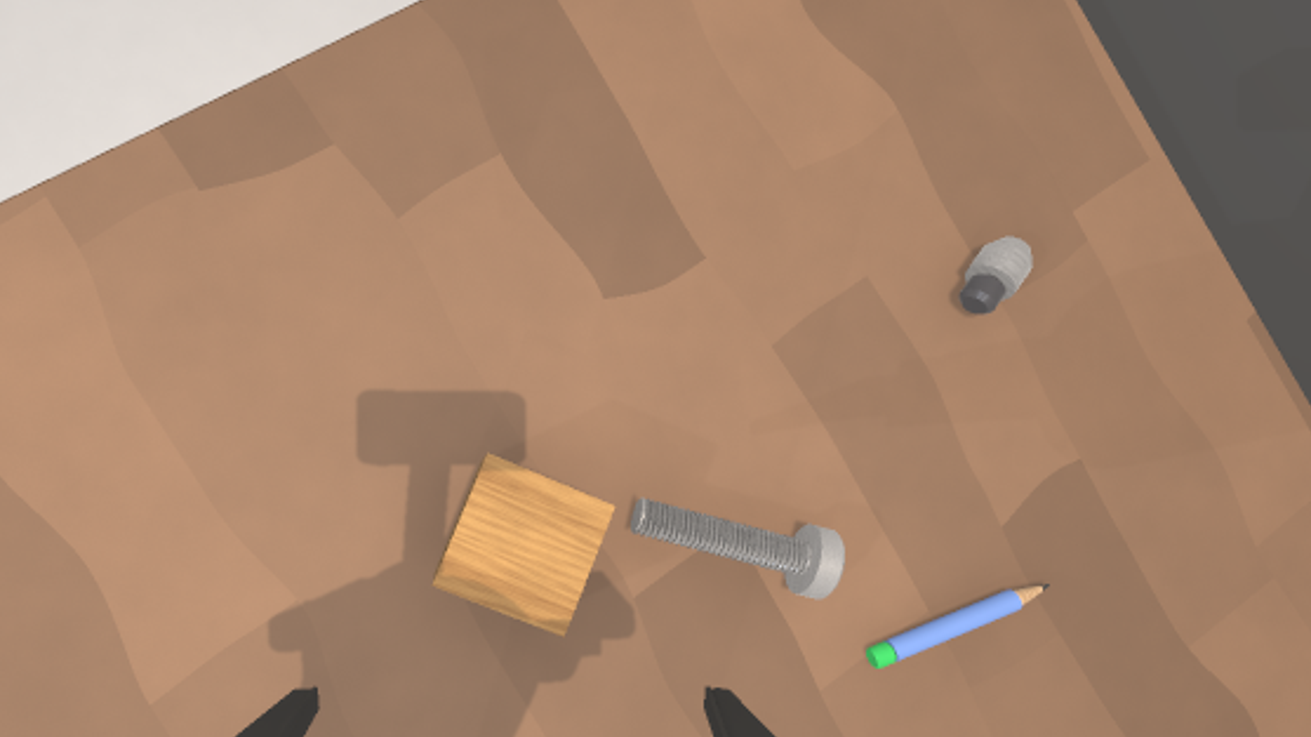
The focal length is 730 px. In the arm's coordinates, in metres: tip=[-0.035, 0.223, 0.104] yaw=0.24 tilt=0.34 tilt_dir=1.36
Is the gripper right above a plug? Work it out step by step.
Plug: at (996, 274)
Where the gripper would land: (481, 604)
Gap right in the image ~ 0.230 m
Gap up in the image ~ 0.145 m
Image right, in the arm's axes = (cos(yaw), sin(yaw)) = (cos(0.24), sin(0.24)) = (0.971, 0.238)
Image up, in the arm's axes = (-sin(yaw), cos(yaw)) = (-0.238, 0.971)
Move = gap right * image right + gap up * image up = 0.230 * (0.971, 0.238) + 0.145 * (-0.238, 0.971) = (0.189, 0.196) m
New position = tip + move = (-0.035, 0.223) + (0.189, 0.196) = (0.154, 0.419) m
Distance to move = sqrt(0.189**2 + 0.196**2) = 0.272 m
Lined up (within 0.02 m)? 0.272 >= 0.02, so no
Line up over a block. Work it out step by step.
Block: at (523, 545)
Where the gripper would land: (481, 604)
Gap right in the image ~ 0.012 m
Gap up in the image ~ 0.027 m
Image right, in the arm's axes = (cos(yaw), sin(yaw)) = (cos(0.24), sin(0.24)) = (0.971, 0.238)
Image up, in the arm's axes = (-sin(yaw), cos(yaw)) = (-0.238, 0.971)
Move = gap right * image right + gap up * image up = 0.012 * (0.971, 0.238) + 0.027 * (-0.238, 0.971) = (0.005, 0.029) m
New position = tip + move = (-0.035, 0.223) + (0.005, 0.029) = (-0.030, 0.252) m
Distance to move = sqrt(0.005**2 + 0.029**2) = 0.029 m
Lined up to begin with (within 0.02 m)? 0.029 >= 0.02, so no
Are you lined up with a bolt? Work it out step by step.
Bolt: at (799, 556)
Where the gripper would land: (481, 604)
Gap right in the image ~ 0.130 m
Gap up in the image ~ 0.020 m
Image right, in the arm's axes = (cos(yaw), sin(yaw)) = (cos(0.24), sin(0.24)) = (0.971, 0.238)
Image up, in the arm's axes = (-sin(yaw), cos(yaw)) = (-0.238, 0.971)
Move = gap right * image right + gap up * image up = 0.130 * (0.971, 0.238) + 0.020 * (-0.238, 0.971) = (0.121, 0.050) m
New position = tip + move = (-0.035, 0.223) + (0.121, 0.050) = (0.086, 0.273) m
Distance to move = sqrt(0.121**2 + 0.050**2) = 0.131 m
Lined up (within 0.02 m)? 0.131 >= 0.02, so no
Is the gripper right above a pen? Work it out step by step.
Pen: at (949, 625)
Where the gripper would land: (481, 604)
Gap right in the image ~ 0.208 m
Gap up in the image ~ -0.013 m
Image right, in the arm's axes = (cos(yaw), sin(yaw)) = (cos(0.24), sin(0.24)) = (0.971, 0.238)
Image up, in the arm's axes = (-sin(yaw), cos(yaw)) = (-0.238, 0.971)
Move = gap right * image right + gap up * image up = 0.208 * (0.971, 0.238) + (-0.013) * (-0.238, 0.971) = (0.205, 0.037) m
New position = tip + move = (-0.035, 0.223) + (0.205, 0.037) = (0.170, 0.260) m
Distance to move = sqrt(0.205**2 + 0.037**2) = 0.208 m
Lined up (within 0.02 m)? 0.208 >= 0.02, so no
